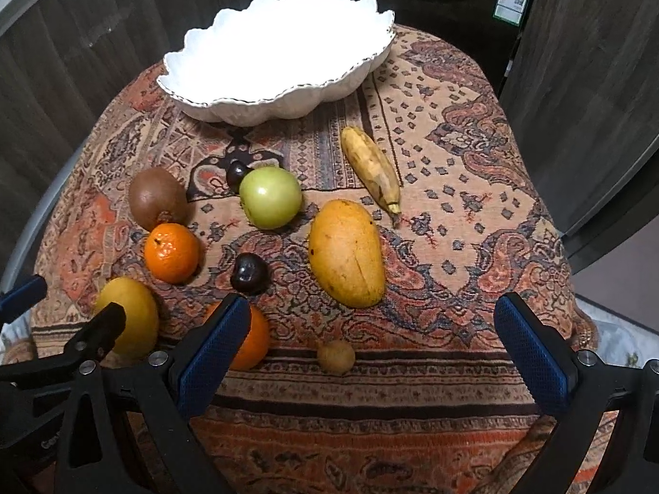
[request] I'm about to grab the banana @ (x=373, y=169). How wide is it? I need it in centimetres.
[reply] 2.6cm.
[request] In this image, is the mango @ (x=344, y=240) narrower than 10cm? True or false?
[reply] True.
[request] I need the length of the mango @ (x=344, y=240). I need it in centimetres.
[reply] 7.4cm.
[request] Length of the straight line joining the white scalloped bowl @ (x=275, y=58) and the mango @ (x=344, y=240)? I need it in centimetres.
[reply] 29.6cm.
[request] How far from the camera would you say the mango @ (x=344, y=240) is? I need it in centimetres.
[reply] 18.7cm.
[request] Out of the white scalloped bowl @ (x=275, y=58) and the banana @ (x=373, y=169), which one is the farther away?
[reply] The white scalloped bowl.
